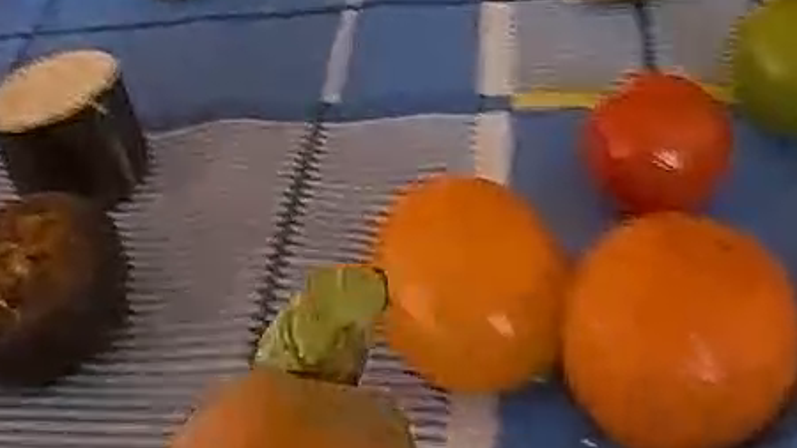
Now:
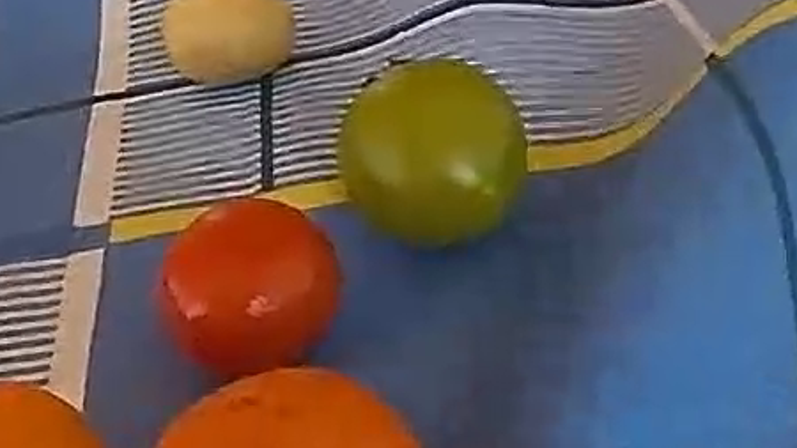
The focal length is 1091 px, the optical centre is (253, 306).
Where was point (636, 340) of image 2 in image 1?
out of view
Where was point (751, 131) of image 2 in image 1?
out of view
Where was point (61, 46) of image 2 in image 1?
out of view
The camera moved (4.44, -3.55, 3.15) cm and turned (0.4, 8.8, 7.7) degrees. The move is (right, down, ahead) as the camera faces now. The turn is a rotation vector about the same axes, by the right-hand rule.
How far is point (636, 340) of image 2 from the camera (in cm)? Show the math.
Match in image 1: out of view, so can't triangulate
Estimated depth ≈ 16.5 cm
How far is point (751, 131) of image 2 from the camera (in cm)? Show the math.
Match in image 1: out of view, so can't triangulate
Estimated depth ≈ 17.5 cm
